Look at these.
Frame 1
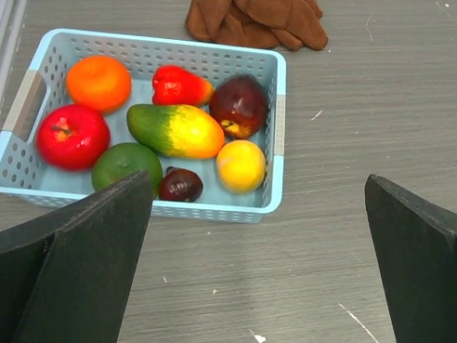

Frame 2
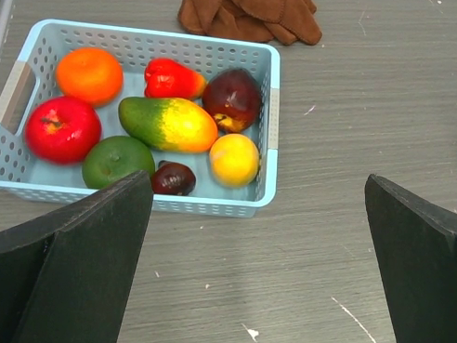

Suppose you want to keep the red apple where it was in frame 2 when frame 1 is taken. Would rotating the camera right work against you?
No
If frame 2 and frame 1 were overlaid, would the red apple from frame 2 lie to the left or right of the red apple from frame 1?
Left
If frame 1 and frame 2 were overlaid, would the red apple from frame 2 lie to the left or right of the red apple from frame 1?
Left
